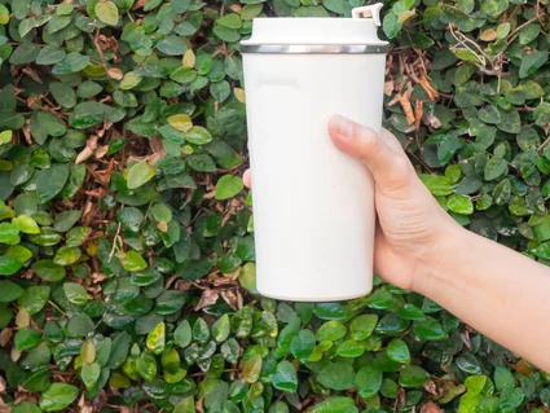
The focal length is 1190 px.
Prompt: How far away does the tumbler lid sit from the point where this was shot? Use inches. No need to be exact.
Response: around 29 in

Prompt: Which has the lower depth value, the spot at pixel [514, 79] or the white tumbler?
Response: the white tumbler

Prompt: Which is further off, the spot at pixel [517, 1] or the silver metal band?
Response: the spot at pixel [517, 1]

